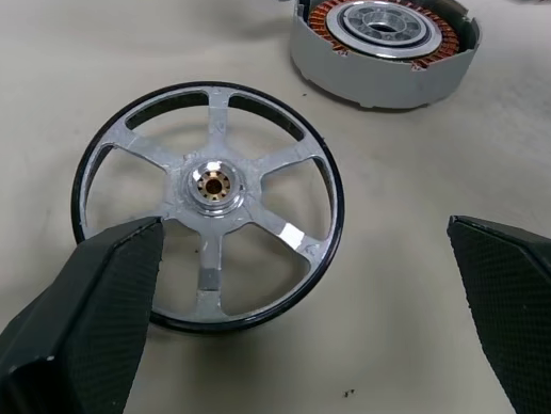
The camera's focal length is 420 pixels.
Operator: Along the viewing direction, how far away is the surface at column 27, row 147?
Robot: Looks like 15.9 cm.
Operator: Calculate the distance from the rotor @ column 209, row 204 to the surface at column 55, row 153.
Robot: My estimate is 7.8 cm.
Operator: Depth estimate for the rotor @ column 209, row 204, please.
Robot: Around 12.1 cm.
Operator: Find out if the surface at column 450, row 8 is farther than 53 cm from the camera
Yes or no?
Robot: No.
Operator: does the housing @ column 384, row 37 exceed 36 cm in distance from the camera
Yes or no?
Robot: No.
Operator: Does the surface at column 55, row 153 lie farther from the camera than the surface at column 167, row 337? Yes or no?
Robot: Yes.
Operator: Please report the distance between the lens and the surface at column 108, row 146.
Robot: 13.0 cm.
